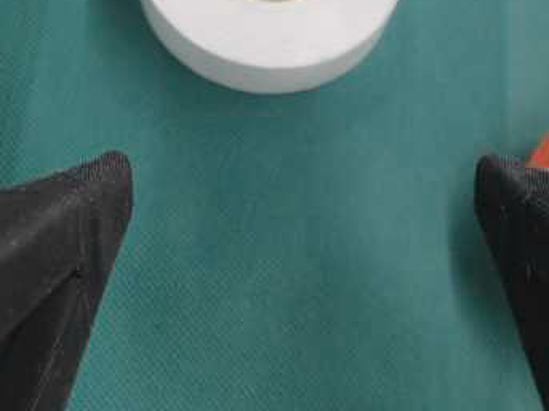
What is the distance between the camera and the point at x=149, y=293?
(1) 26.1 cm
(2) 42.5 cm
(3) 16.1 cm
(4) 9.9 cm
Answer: (1)
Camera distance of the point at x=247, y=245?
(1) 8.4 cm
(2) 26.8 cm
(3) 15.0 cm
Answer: (2)
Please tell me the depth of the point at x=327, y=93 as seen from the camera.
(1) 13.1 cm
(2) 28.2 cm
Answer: (2)
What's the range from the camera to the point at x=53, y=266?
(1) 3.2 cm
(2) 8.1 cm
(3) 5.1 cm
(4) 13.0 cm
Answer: (4)
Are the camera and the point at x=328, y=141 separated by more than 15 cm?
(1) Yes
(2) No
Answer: (1)
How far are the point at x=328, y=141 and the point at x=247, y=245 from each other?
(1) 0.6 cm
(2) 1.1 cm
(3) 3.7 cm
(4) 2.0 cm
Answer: (3)
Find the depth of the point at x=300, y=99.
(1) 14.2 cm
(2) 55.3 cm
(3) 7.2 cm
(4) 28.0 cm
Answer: (4)
